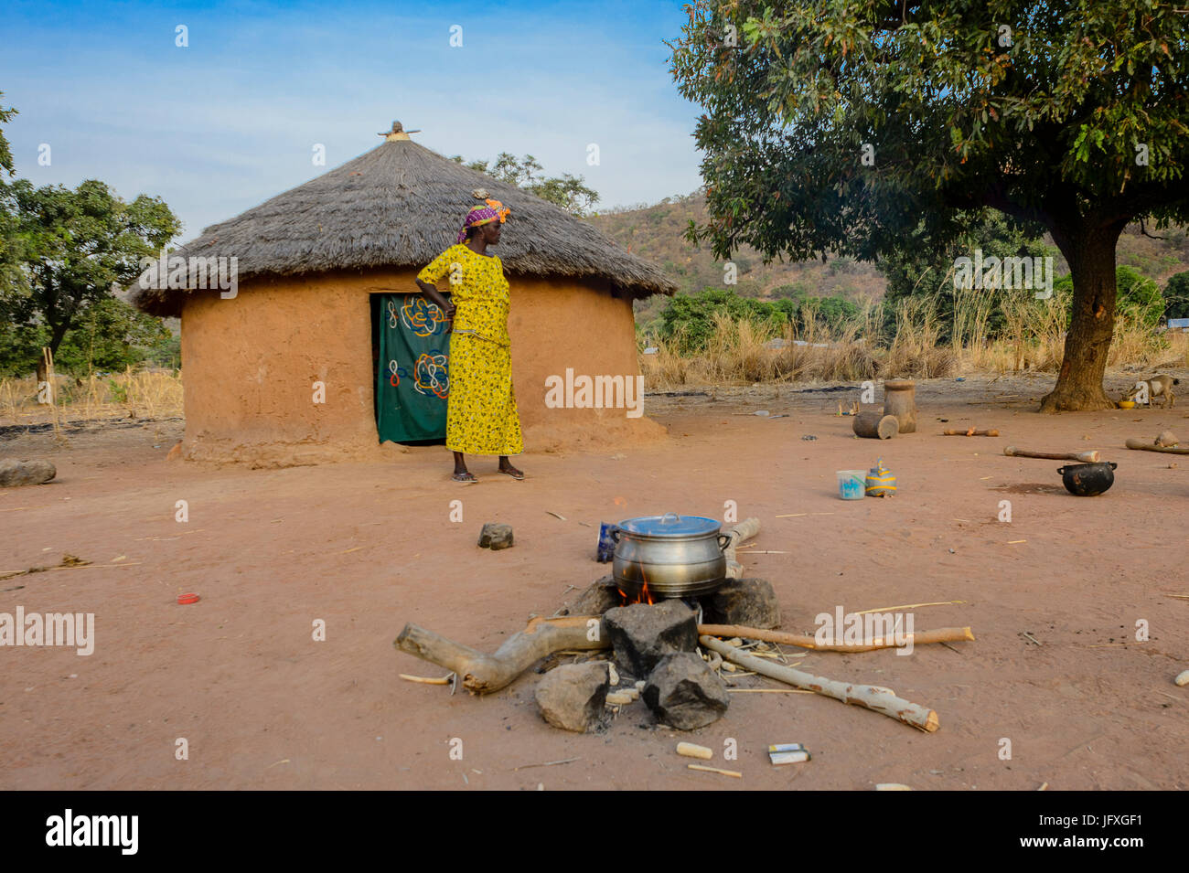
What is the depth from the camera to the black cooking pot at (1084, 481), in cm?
455.9
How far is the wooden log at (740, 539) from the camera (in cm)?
383.4
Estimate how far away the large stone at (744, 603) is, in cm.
279.9
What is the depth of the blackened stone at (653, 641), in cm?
245.5
